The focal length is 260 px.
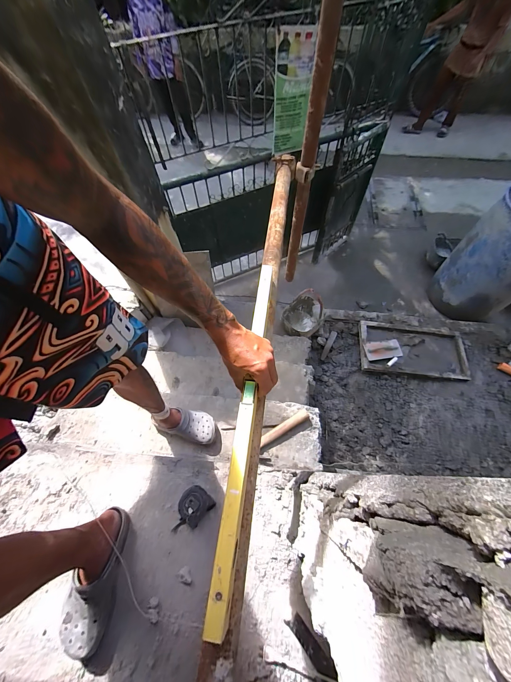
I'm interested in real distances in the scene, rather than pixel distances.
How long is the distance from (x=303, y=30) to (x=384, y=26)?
424mm

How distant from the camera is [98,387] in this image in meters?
0.57

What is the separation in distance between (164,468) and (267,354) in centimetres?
58.8

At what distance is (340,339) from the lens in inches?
78.47

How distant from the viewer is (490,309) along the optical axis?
6.321 ft

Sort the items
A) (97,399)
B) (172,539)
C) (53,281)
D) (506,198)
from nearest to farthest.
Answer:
1. (53,281)
2. (97,399)
3. (172,539)
4. (506,198)

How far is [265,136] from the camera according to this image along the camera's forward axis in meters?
1.64

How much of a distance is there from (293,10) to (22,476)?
2.24m

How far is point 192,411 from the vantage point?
1.04 metres

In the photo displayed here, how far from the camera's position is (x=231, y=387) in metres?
1.41

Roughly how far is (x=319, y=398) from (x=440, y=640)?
1.74m

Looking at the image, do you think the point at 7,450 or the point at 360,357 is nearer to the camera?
the point at 7,450

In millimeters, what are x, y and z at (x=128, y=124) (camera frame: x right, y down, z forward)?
(-520, -885, 1044)

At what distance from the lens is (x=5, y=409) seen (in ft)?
1.28

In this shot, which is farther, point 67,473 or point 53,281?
point 67,473

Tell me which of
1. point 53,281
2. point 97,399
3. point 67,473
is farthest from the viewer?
point 67,473

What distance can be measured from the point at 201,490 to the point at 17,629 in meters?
0.51

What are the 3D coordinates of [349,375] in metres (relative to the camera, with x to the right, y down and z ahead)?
(0.679, 0.247, 1.850)

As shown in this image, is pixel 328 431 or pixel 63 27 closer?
pixel 63 27

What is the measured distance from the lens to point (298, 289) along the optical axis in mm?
2361

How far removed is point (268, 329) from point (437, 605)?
49.2 cm

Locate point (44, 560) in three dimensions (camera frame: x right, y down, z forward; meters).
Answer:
(-0.388, 0.402, 0.469)

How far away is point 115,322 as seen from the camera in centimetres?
55.0
